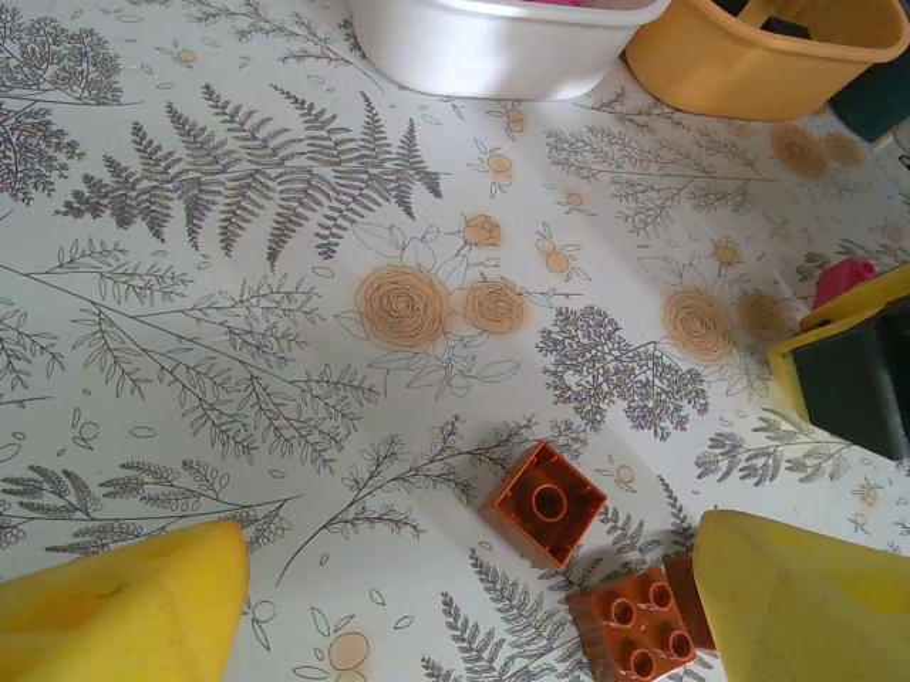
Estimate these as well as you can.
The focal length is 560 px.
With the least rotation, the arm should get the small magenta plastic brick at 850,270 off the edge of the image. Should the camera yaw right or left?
Left
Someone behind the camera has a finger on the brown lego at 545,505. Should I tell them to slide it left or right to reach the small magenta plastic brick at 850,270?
Right
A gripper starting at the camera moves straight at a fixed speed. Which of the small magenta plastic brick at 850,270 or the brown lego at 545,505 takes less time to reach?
The brown lego
